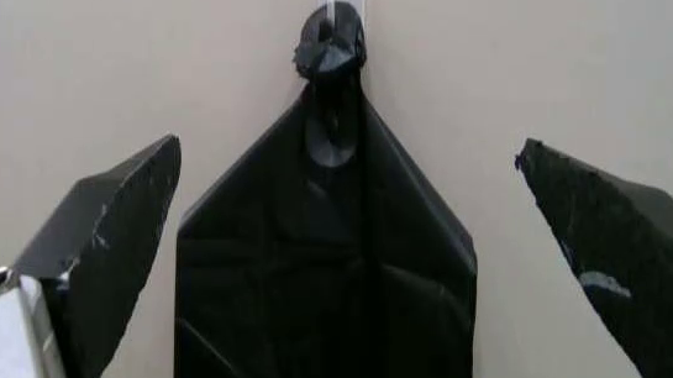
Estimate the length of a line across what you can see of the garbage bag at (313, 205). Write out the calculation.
Real size ≈ 24.2 cm
Opposite edges: (196, 204), (448, 207)
Apparent size = sqrt((448 - 196)^2 + (207 - 204)^2) = 252 px
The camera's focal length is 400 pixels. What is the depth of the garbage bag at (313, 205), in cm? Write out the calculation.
Distance = focal length * real size / apparent size = 400 * 24.2 / 252 = 38.4 cm
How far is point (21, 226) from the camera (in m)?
0.58
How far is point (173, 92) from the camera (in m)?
0.49
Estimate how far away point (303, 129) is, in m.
0.41
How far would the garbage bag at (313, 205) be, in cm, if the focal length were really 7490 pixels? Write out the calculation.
Distance = focal length * real size / apparent size = 7490 * 24.2 / 252 = 719.3 cm
